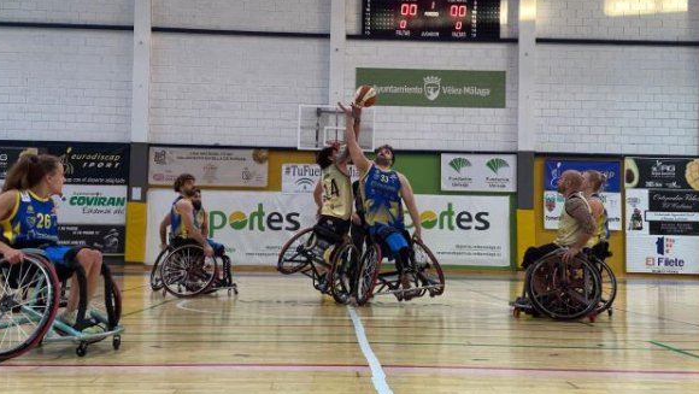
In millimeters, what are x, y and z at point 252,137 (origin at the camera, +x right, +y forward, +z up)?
(-1960, 13104, 1193)

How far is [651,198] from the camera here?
12903mm

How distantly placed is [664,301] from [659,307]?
2.87ft

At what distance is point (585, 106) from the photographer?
13.2m

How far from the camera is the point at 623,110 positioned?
13144 millimetres

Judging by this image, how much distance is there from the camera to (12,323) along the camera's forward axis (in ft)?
10.1

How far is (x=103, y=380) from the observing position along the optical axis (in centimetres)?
254

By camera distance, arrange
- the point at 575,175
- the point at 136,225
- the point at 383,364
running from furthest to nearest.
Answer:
1. the point at 136,225
2. the point at 575,175
3. the point at 383,364

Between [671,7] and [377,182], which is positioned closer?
[377,182]

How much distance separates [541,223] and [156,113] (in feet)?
26.3

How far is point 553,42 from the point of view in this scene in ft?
43.4

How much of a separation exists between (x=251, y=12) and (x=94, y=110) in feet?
12.1

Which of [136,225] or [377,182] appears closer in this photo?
[377,182]

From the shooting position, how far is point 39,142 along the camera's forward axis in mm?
12815

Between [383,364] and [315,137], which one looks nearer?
[383,364]

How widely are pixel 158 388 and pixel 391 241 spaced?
3129 mm

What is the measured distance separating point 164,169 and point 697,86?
1087 centimetres

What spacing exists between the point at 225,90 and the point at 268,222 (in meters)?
2.79

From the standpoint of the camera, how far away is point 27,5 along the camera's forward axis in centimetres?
1296

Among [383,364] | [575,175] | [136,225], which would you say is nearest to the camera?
[383,364]

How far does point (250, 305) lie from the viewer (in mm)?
5682

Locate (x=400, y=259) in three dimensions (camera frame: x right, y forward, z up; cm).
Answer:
(42, 534, -52)

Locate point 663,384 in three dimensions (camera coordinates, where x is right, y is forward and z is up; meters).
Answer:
(1.26, 2.61, -0.76)
